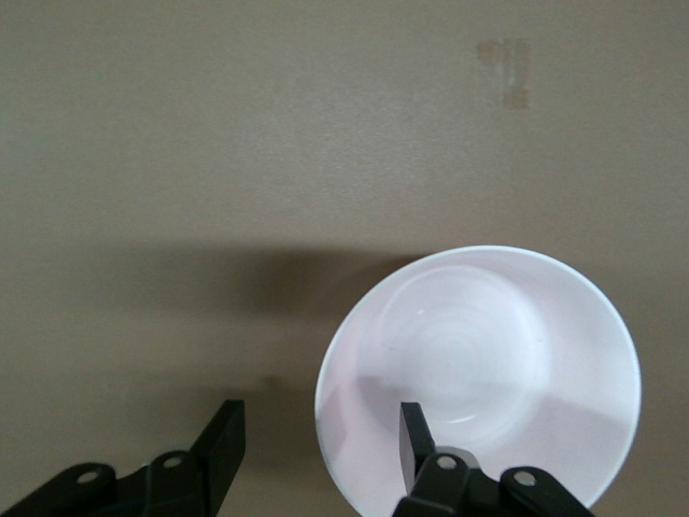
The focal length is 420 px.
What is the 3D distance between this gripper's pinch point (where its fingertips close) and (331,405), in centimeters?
0.7

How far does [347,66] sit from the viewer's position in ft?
0.575

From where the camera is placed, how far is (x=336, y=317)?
0.190 m

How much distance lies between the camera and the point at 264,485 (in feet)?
0.655

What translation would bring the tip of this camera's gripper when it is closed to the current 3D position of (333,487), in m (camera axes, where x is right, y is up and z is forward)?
(0.003, -0.047, 0.038)

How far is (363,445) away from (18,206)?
7.14 inches

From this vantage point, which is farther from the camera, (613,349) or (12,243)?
(12,243)

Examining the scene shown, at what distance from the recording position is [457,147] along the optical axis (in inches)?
7.13

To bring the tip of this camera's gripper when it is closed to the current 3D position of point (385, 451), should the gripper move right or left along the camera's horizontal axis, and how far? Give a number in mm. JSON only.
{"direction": "right", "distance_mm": 28}

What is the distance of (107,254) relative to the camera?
7.19 inches

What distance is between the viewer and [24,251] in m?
0.181

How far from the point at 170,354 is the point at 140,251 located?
0.159 feet

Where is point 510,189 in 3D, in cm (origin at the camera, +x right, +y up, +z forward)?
(7.2, 3.3, 18.4)

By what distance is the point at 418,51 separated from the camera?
175 mm

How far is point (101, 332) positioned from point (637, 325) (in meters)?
0.249

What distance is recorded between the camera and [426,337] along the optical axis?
19.1cm

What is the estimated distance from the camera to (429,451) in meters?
0.120

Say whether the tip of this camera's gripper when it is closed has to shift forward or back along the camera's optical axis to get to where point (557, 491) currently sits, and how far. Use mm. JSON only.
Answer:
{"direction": "back", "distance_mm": 65}

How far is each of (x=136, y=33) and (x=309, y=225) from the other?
10.6cm

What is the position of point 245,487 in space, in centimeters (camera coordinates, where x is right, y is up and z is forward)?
(-4.9, -10.8, 20.0)

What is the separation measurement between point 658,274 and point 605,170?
0.182ft

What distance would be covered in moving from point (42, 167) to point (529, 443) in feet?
0.810

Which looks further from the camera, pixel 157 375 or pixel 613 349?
pixel 157 375

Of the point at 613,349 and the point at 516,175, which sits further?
the point at 516,175

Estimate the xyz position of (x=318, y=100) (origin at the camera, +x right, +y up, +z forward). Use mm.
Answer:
(-13, 69, 177)
